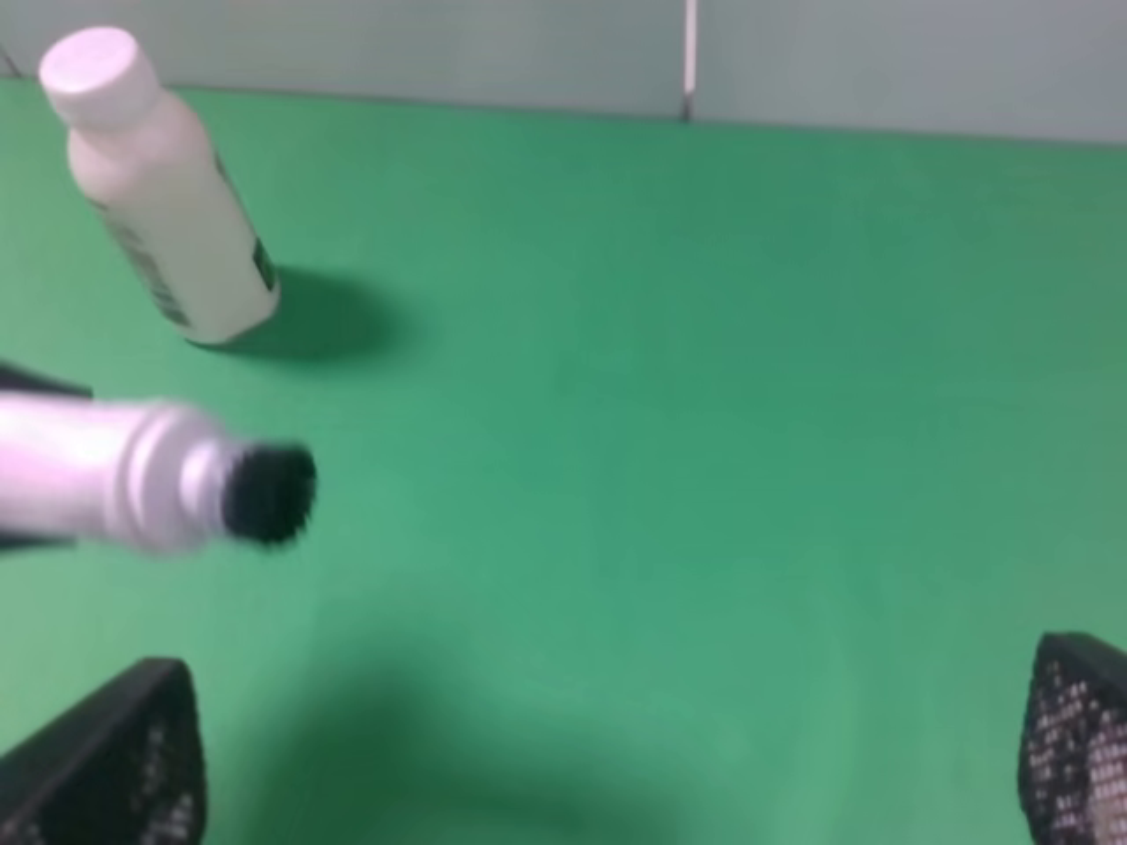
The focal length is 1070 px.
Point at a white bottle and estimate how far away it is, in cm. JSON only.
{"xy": [143, 157], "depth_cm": 41.9}
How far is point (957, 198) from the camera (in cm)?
54.5
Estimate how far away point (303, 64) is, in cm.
59.0
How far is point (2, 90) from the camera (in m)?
0.639
